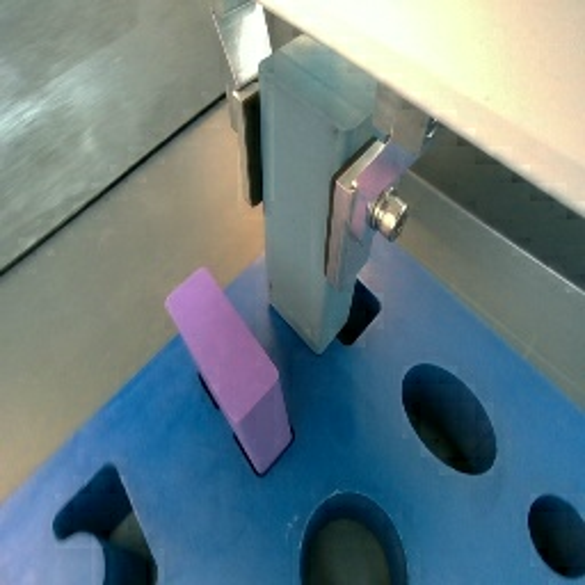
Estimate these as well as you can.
<question>Would the purple block go between two walls 1 centimetre apart? (yes/no)</question>
<answer>no</answer>
